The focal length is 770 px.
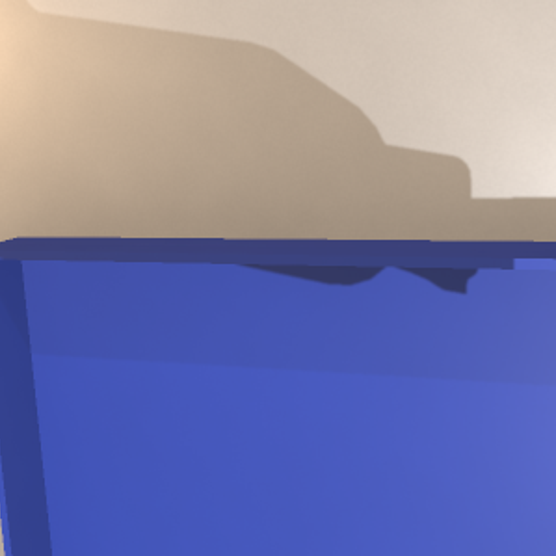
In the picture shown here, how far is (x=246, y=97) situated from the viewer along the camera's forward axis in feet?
0.579

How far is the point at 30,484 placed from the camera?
0.213m

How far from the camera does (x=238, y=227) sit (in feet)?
0.606

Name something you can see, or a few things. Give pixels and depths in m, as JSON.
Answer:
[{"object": "tray", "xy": [369, 480], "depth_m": 0.185}]

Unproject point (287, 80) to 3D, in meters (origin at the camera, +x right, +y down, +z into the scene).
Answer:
(0.002, -0.045, 0.172)

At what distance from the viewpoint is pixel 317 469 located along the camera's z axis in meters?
0.189

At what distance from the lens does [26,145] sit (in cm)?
20.0

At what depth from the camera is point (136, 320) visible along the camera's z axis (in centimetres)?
19.7

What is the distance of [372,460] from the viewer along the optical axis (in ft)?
0.601

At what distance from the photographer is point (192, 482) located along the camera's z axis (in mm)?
202

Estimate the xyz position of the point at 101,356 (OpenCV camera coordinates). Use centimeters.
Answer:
(-4.5, 2.0, 20.3)
